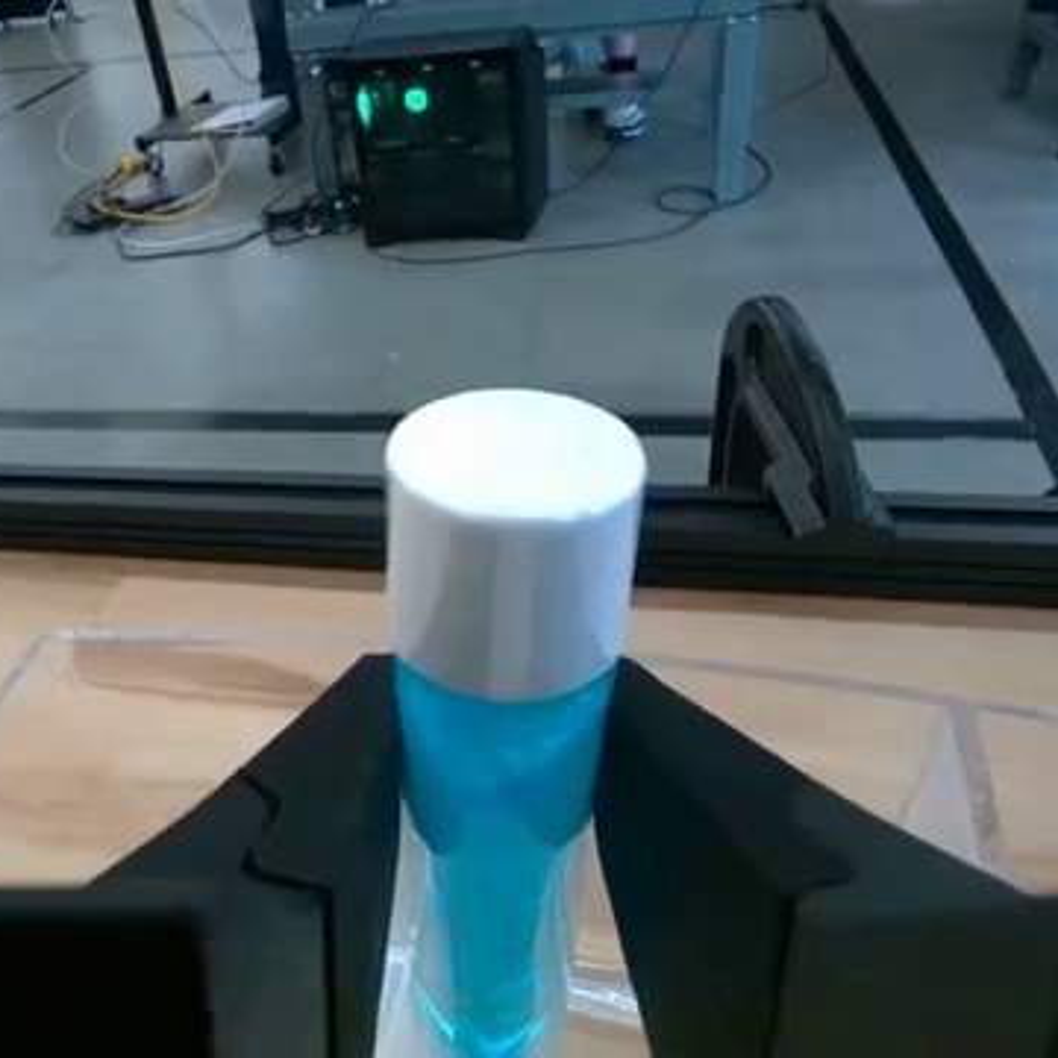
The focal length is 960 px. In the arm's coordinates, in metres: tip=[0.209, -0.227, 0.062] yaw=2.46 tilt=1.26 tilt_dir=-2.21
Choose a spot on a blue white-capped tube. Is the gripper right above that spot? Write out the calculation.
Blue white-capped tube: at (498, 739)
Going straight down, the gripper lands at: (495, 695)
Error right in the image ~ 0.000 m
Error up in the image ~ -0.018 m
Image right, in the arm's axes = (cos(yaw), sin(yaw)) = (cos(2.46), sin(2.46)) = (-0.777, 0.630)
Image up, in the arm's axes = (-sin(yaw), cos(yaw)) = (-0.630, -0.777)
Move = error right * image right + error up * image up = 0.000 * (-0.777, 0.630) + (-0.018) * (-0.630, -0.777) = (0.011, 0.014) m
Goal = tip + move = (0.209, -0.227) + (0.011, 0.014) = (0.220, -0.213) m
Length of the move = sqrt(0.011**2 + 0.014**2) = 0.018 m
Lined up (within 0.02 m)? 0.018 < 0.02, so yes
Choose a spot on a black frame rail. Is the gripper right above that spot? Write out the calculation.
Black frame rail: at (54, 512)
Going straight down, the gripper lands at: (495, 695)
Error right in the image ~ -0.127 m
Error up in the image ~ 0.155 m
Image right, in the arm's axes = (cos(yaw), sin(yaw)) = (cos(2.46), sin(2.46)) = (-0.777, 0.630)
Image up, in the arm's axes = (-sin(yaw), cos(yaw)) = (-0.630, -0.777)
Move = error right * image right + error up * image up = -0.127 * (-0.777, 0.630) + 0.155 * (-0.630, -0.777) = (0.001, -0.200) m
Goal = tip + move = (0.209, -0.227) + (0.001, -0.200) = (0.210, -0.427) m
Length of the move = sqrt(0.001**2 + (-0.200)**2) = 0.200 m
Lined up (within 0.02 m)? 0.200 >= 0.02, so no
